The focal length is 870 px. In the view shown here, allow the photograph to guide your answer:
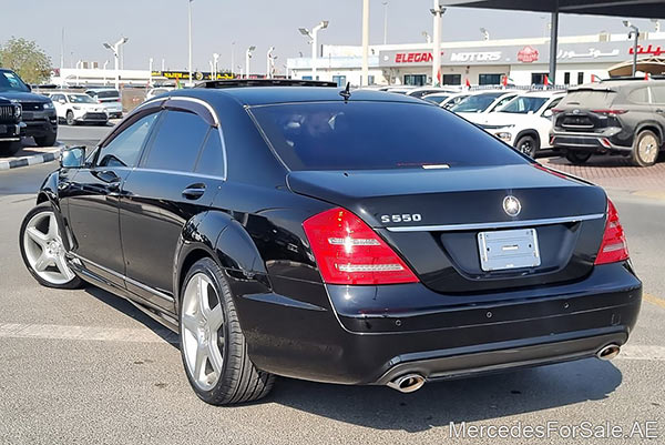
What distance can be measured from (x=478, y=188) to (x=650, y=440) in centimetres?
138

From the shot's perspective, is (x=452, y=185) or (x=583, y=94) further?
(x=583, y=94)

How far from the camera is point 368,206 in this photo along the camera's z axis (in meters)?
3.64

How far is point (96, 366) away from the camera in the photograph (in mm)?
4918

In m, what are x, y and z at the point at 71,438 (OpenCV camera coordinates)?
(-1.17, 0.97, 3.90)

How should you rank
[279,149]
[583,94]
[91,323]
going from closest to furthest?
[279,149]
[91,323]
[583,94]

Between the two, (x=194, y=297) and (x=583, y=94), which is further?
(x=583, y=94)

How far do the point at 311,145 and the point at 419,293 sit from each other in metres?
1.16

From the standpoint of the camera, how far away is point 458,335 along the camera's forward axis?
3641mm

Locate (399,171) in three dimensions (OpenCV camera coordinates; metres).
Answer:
(0.32, -0.25, 4.19)

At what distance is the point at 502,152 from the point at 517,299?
4.33 ft

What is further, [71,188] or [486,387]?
[71,188]

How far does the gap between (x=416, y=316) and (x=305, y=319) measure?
479 millimetres

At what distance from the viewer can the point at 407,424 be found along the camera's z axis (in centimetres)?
409

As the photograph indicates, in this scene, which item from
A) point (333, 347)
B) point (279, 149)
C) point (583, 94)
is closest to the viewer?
point (333, 347)

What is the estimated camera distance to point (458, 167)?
14.4 ft

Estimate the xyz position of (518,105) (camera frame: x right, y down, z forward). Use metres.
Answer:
(4.28, -2.68, 20.03)

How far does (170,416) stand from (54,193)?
2.86m

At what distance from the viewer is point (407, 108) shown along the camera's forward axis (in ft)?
16.7

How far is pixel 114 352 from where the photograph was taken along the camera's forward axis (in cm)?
520

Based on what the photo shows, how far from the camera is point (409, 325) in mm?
3561

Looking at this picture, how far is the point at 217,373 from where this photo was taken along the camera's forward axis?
423cm

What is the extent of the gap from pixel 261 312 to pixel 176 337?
1770 millimetres
